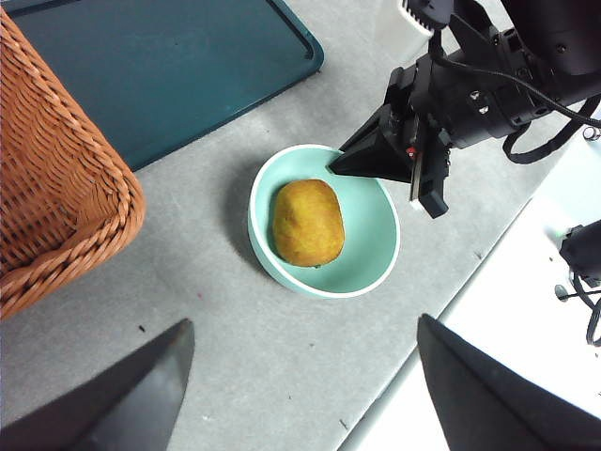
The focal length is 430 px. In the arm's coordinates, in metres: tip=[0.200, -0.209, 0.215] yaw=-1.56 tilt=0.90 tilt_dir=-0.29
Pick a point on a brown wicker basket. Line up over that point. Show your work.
Brown wicker basket: at (47, 169)
Where the gripper would land: (208, 400)
Offset right in the picture ≈ -0.122 m
Offset up in the picture ≈ 0.132 m
Picture right, in the arm's axes = (cos(yaw), sin(yaw)) = (cos(-1.56), sin(-1.56)) = (0.011, -1.000)
Picture up, in the arm's axes = (-sin(yaw), cos(yaw)) = (1.000, 0.011)
Move = offset right × picture right + offset up × picture up = -0.122 × (0.011, -1.000) + 0.132 × (1.000, 0.011) = (0.131, 0.123) m
Target = tip + move = (0.200, -0.209) + (0.131, 0.123) = (0.331, -0.086) m
Length of the move = √(0.131² + 0.123²) = 0.180 m
Already lined up (within 0.02 m)? 0.180 ≥ 0.02, so no
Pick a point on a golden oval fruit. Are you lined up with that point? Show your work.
Golden oval fruit: at (307, 223)
Where the gripper would land: (208, 400)
Offset right in the picture ≈ 0.052 m
Offset up in the picture ≈ 0.116 m
Picture right, in the arm's axes = (cos(yaw), sin(yaw)) = (cos(-1.56), sin(-1.56)) = (0.011, -1.000)
Picture up, in the arm's axes = (-sin(yaw), cos(yaw)) = (1.000, 0.011)
Move = offset right × picture right + offset up × picture up = 0.052 × (0.011, -1.000) + 0.116 × (1.000, 0.011) = (0.117, -0.051) m
Target = tip + move = (0.200, -0.209) + (0.117, -0.051) = (0.317, -0.260) m
Length of the move = √(0.117² + (-0.051)²) = 0.128 m
Lined up (within 0.02 m)? 0.128 ≥ 0.02, so no
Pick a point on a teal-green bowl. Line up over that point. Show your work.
Teal-green bowl: at (371, 244)
Where the gripper would land: (208, 400)
Offset right in the picture ≈ 0.113 m
Offset up in the picture ≈ 0.117 m
Picture right, in the arm's axes = (cos(yaw), sin(yaw)) = (cos(-1.56), sin(-1.56)) = (0.011, -1.000)
Picture up, in the arm's axes = (-sin(yaw), cos(yaw)) = (1.000, 0.011)
Move = offset right × picture right + offset up × picture up = 0.113 × (0.011, -1.000) + 0.117 × (1.000, 0.011) = (0.118, -0.112) m
Target = tip + move = (0.200, -0.209) + (0.118, -0.112) = (0.318, -0.321) m
Length of the move = √(0.118² + (-0.112)²) = 0.163 m
Already lined up (within 0.02 m)? 0.163 ≥ 0.02, so no
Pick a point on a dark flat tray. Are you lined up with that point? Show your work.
Dark flat tray: at (170, 66)
Where the gripper would land: (208, 400)
Offset right in the picture ≈ -0.062 m
Offset up in the picture ≈ 0.261 m
Picture right, in the arm's axes = (cos(yaw), sin(yaw)) = (cos(-1.56), sin(-1.56)) = (0.011, -1.000)
Picture up, in the arm's axes = (-sin(yaw), cos(yaw)) = (1.000, 0.011)
Move = offset right × picture right + offset up × picture up = -0.062 × (0.011, -1.000) + 0.261 × (1.000, 0.011) = (0.260, 0.065) m
Target = tip + move = (0.200, -0.209) + (0.260, 0.065) = (0.460, -0.144) m
Length of the move = √(0.260² + 0.065²) = 0.268 m
Lined up (within 0.02 m)? 0.268 ≥ 0.02, so no
